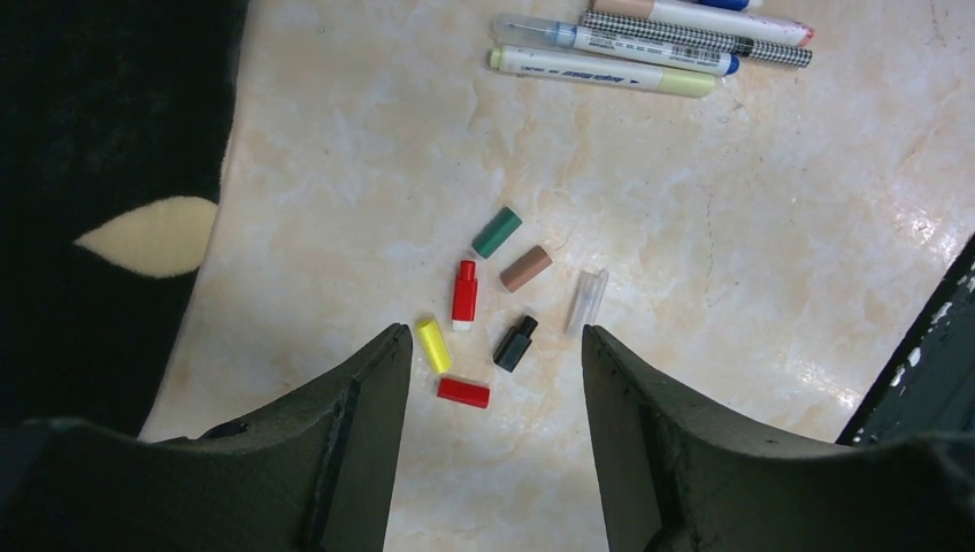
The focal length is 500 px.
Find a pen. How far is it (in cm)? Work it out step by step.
Location: (519, 29)
Edge pixels: (493, 26), (739, 63)
Apparent size = √((739 − 493)² + (63 − 26)²) = 249 px
Real size ≈ 13.5 cm
Depth = focal length × real size / apparent size = 500 × 13.5 / 249 = 27.1 cm
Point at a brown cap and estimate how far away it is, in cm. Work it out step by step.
Location: (532, 263)
Edge pixels: (505, 284), (545, 253)
Apparent size = √((545 − 505)² + (284 − 253)²) = 51 px
Real size ≈ 2.9 cm
Depth = focal length × real size / apparent size = 500 × 2.9 / 51 = 28.4 cm
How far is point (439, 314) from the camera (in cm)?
29.3
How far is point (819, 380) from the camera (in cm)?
31.7
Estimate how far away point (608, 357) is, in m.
0.113
